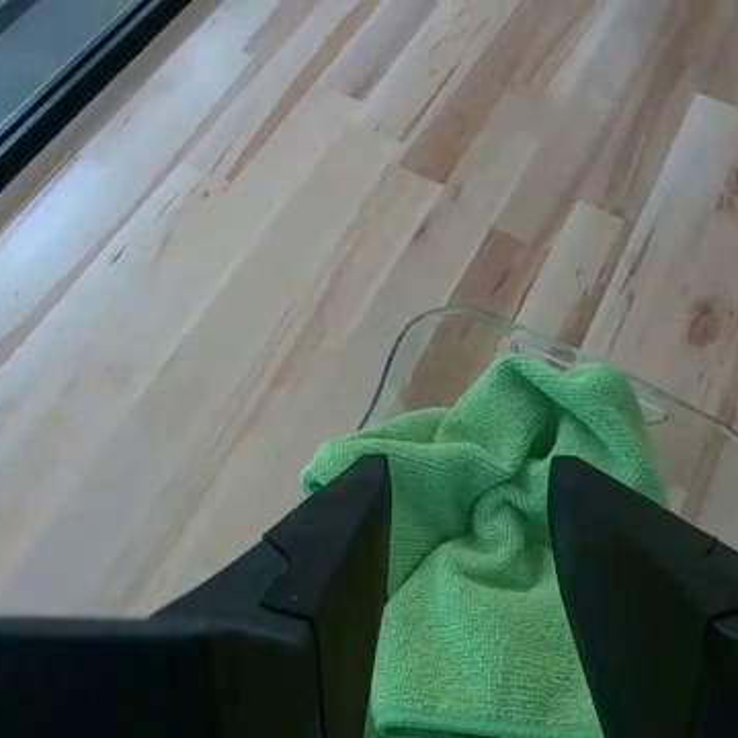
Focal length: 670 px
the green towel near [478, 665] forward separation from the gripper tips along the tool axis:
0.087 meters.
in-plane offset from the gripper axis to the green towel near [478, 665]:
Right by 0.011 meters, down by 0.120 meters.
